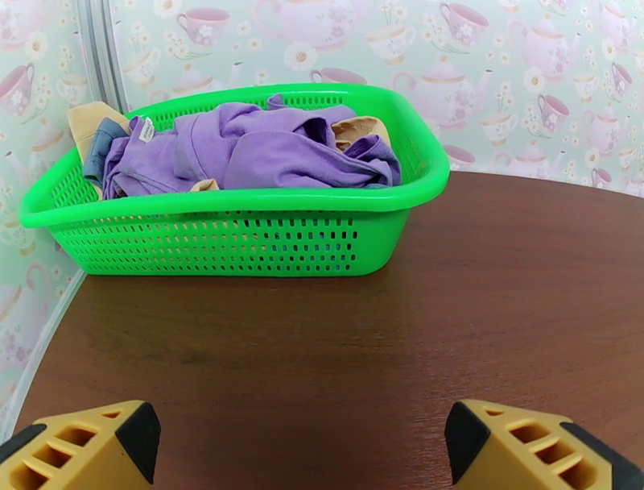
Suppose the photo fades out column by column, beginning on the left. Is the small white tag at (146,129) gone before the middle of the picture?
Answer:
yes
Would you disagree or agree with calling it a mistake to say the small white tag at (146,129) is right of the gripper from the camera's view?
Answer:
agree
